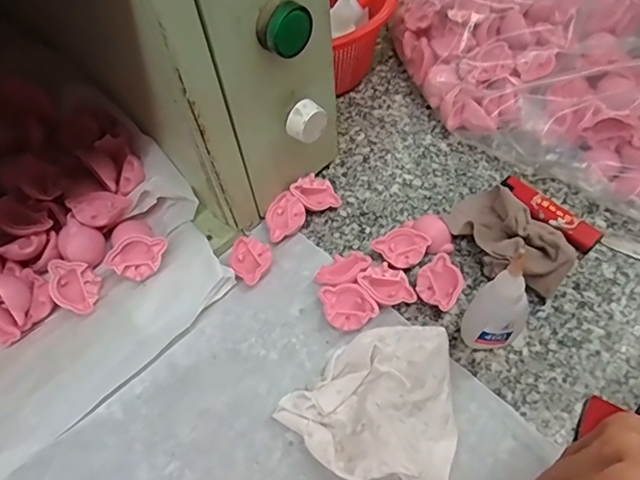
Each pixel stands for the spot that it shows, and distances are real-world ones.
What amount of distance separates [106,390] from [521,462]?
0.24 m

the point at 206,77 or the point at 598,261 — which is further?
the point at 598,261

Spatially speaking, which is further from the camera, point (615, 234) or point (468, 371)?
point (615, 234)

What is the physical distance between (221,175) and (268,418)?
0.15 metres

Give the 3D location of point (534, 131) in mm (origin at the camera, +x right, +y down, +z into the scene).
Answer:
(159, -80, 380)

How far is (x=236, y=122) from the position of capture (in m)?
0.30

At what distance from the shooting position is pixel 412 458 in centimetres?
25.9

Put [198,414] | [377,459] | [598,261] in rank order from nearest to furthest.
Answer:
[377,459]
[198,414]
[598,261]

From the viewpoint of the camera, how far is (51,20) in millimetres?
404

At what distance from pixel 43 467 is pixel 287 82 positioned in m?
0.26

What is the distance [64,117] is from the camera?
37.0 cm

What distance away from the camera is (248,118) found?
12.09 inches

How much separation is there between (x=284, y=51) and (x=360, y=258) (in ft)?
0.44

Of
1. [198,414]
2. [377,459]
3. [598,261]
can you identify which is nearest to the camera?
[377,459]

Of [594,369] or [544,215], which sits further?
[544,215]

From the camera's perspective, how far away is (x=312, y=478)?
27.6cm

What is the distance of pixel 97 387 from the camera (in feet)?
1.00

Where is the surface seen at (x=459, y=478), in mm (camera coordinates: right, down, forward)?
(74, 127, 274)

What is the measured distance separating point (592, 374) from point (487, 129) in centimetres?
18.9

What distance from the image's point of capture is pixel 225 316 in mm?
338

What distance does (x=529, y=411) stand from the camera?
0.954ft

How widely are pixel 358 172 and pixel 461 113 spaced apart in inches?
3.70

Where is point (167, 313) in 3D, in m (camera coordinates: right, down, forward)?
(-0.097, 0.046, 0.326)
